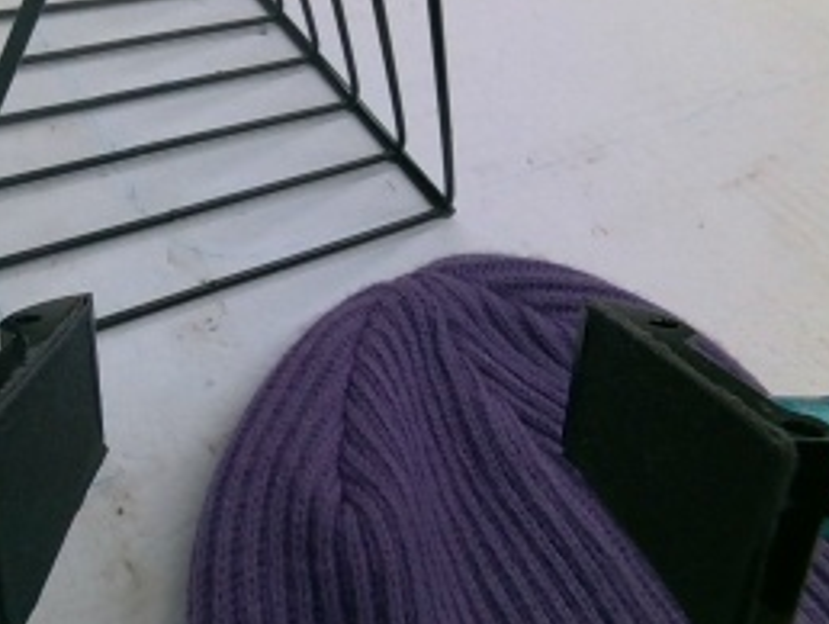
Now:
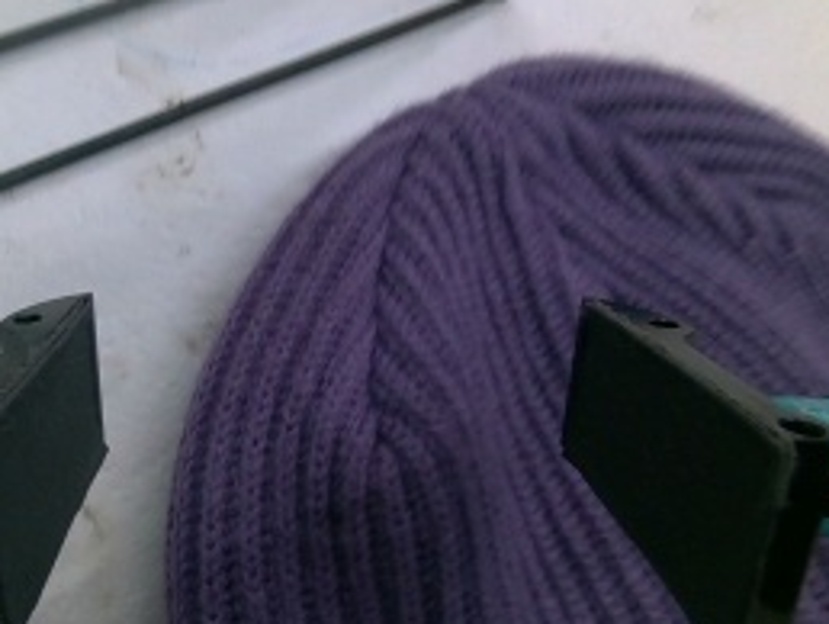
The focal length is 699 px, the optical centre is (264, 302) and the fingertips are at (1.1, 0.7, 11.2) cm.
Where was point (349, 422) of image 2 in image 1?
[322, 485]
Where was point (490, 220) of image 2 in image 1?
[427, 360]
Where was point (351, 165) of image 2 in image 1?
[328, 321]
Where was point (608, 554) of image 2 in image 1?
[523, 605]
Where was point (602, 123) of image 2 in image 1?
[508, 298]
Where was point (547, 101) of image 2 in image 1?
[467, 281]
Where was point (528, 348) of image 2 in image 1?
[459, 452]
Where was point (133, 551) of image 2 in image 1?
[164, 598]
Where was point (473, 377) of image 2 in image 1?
[415, 466]
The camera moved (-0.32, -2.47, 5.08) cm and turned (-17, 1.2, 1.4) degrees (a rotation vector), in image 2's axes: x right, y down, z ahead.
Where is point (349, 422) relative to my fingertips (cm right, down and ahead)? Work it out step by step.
Match in image 1: (322, 485)
Lens distortion: small
Without the rotation = (322, 485) rotated by (17, -1.2, -1.4) degrees = (307, 272)
Disparity in y = 272 - 422 = -150 px
Pixels from centre = 272 - 302 = -30 px
Depth = (focal length * move down - pixels from centre * move ahead) / disparity = (699 * (-2.47) - (-30) * 5.08) / (-150) = (-1726.53 - (-152.4)) / (-150) = -1574.13 / (-150) = 10.5 cm
Right of the camera = (x - centre x) * depth / focal length = (349 - 264) * 10.5 / 699 = 1.3 cm
Down from the camera = (y - centre y) * depth / focal length = (422 - 302) * 10.5 / 699 = 1.8 cm
Offset = (right, down, depth) - fingertips = (1.3, 1.8, 10.5) - (1.1, 0.7, 11.2) = (0.2, 1.1, -0.7) cm
Between the fingers? yes
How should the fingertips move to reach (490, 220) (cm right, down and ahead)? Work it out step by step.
Match in image 1: (427, 360)
Lens distortion: small
Without the rotation = (427, 360) rotated by (17, -1.2, -1.4) degrees = (414, 146)
Disparity in x = 414 - 490 = -76 px
Pixels from centre = 414 - 264 = 150 px
Depth = (focal length * move right - pixels from centre * move ahead) / disparity = (699 * (-0.32) - 150 * 5.08) / (-76) = (-223.68 - 762) / (-76) = -985.68 / (-76) = 13.0 cm
Right of the camera = (x - centre x) * depth / focal length = (490 - 264) * 13.0 / 699 = 4.2 cm
Down from the camera = (y - centre y) * depth / focal length = (220 - 302) * 13.0 / 699 = -1.5 cm
Offset = (right, down, depth) - fingertips = (4.2, -1.5, 13.0) - (1.1, 0.7, 11.2) = (3.1, -2.2, 1.8) cm
Between the fingers? no
